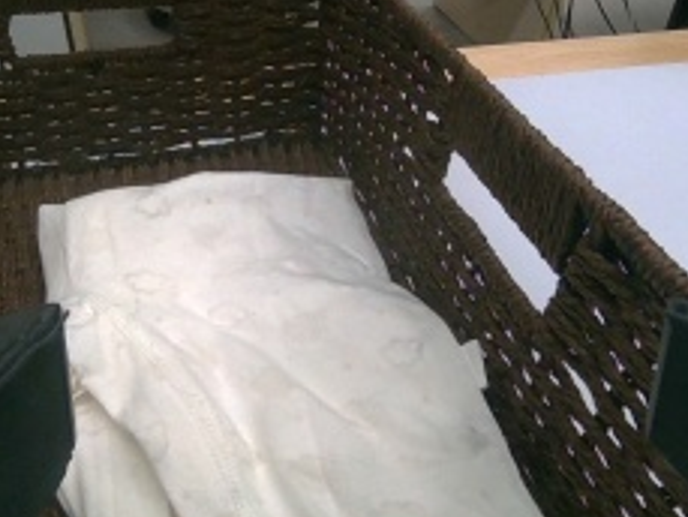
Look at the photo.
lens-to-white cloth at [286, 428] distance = 0.226 metres.
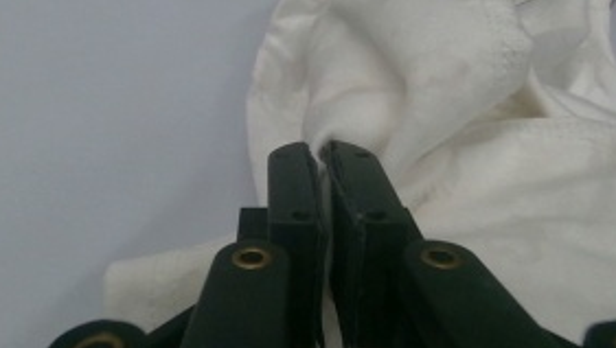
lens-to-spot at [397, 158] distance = 0.136 metres.
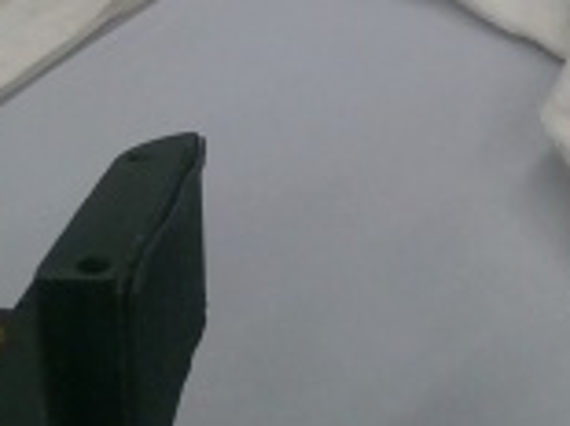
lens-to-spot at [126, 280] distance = 0.072 metres.
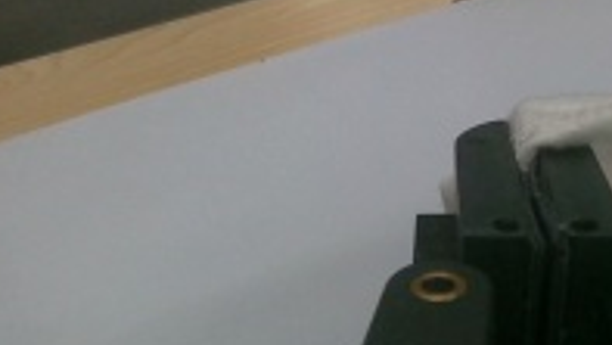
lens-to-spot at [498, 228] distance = 0.081 metres.
